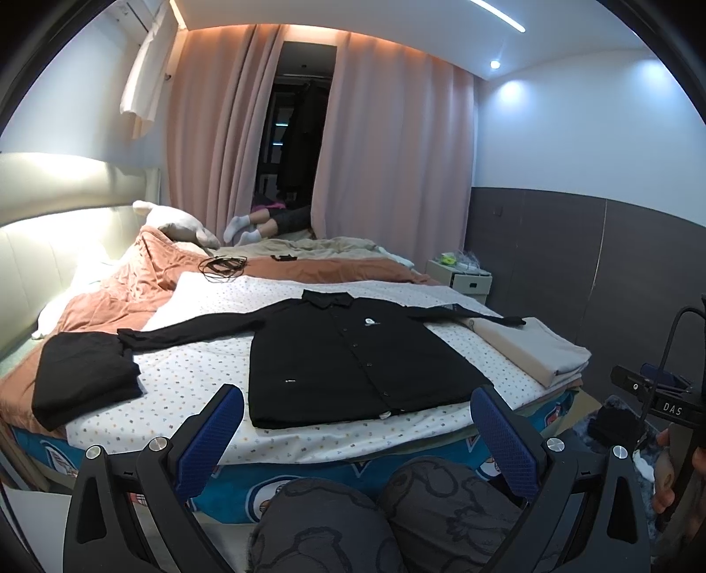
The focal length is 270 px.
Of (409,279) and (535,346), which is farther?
(409,279)

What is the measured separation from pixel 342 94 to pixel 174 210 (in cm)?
148.1

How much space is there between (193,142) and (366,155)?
1370 millimetres

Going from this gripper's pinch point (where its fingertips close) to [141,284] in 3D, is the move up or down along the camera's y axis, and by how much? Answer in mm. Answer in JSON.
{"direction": "up", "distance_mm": 125}

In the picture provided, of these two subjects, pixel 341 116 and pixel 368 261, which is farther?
pixel 341 116

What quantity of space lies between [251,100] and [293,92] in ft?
4.205

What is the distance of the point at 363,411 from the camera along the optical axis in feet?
1.448

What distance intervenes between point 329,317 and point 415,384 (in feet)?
1.349

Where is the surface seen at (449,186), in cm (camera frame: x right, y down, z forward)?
(83.8, -105.6, 211.8)

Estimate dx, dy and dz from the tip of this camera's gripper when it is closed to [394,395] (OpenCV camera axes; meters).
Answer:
(0.075, 0.138, 0.358)

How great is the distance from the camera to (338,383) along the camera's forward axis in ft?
1.682

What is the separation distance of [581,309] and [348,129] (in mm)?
2092

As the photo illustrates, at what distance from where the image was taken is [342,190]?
1.940 m

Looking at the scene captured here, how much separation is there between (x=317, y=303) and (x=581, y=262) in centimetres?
163.9

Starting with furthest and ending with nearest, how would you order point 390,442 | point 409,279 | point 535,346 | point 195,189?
point 195,189 > point 409,279 > point 535,346 > point 390,442

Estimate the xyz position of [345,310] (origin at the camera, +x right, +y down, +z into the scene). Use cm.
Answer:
(-3.5, 1.7, 93.2)

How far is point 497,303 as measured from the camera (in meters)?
2.049

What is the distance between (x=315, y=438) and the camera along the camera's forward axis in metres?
0.395

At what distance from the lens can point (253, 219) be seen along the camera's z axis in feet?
6.104

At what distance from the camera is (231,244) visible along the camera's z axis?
1818 mm

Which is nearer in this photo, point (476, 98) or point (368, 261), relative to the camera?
point (368, 261)

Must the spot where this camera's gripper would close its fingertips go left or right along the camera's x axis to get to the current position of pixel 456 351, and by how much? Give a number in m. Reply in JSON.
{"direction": "right", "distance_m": 0.268}

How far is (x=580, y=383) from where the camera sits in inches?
25.93

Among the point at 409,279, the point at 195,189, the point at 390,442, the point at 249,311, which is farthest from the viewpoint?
the point at 195,189

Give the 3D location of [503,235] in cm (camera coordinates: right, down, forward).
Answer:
(123.0, -58.0, 194.1)

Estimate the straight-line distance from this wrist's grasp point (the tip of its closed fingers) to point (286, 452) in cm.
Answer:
33.9

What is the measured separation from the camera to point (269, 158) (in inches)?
102.25
